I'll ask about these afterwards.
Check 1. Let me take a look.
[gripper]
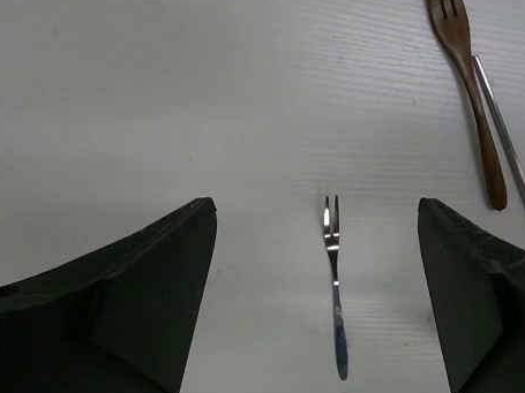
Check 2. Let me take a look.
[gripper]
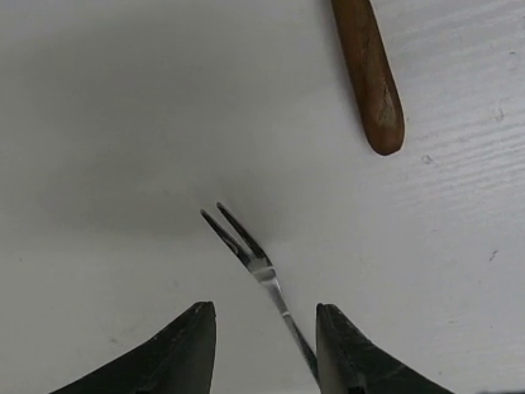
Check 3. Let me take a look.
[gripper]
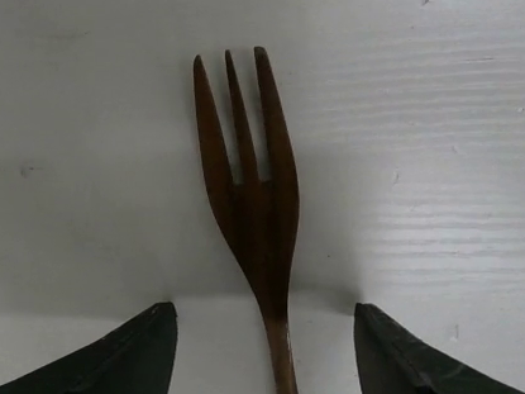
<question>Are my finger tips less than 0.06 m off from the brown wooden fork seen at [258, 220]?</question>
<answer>yes</answer>
